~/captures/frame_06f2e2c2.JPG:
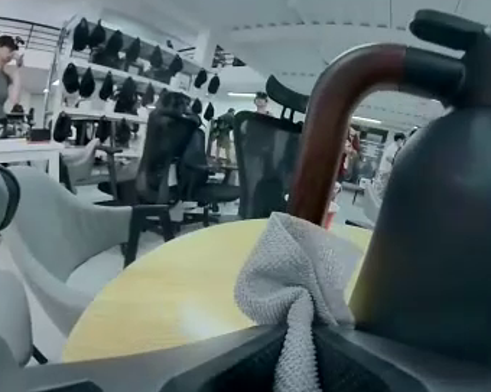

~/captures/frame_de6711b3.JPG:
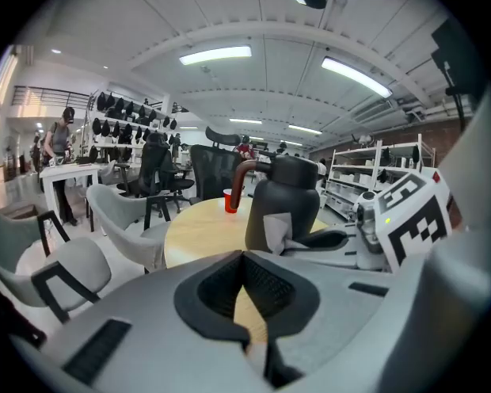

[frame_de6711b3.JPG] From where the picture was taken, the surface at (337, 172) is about 3.34 m away.
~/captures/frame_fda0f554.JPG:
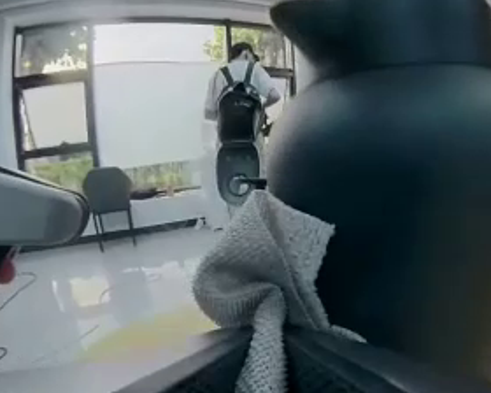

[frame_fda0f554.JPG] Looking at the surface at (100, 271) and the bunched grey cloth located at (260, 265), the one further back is the surface at (100, 271).
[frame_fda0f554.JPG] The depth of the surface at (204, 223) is 3.20 m.
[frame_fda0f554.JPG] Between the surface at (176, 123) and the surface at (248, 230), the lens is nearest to the surface at (248, 230).
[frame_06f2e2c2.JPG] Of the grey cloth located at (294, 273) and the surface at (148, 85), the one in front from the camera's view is the grey cloth located at (294, 273).
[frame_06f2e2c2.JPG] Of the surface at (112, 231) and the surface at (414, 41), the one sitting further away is the surface at (414, 41).
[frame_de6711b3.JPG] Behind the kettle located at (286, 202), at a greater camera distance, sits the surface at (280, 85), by 1.98 m.
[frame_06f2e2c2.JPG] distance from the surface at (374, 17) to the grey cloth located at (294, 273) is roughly 3.50 m
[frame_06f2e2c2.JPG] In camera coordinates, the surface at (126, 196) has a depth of 1.67 m.
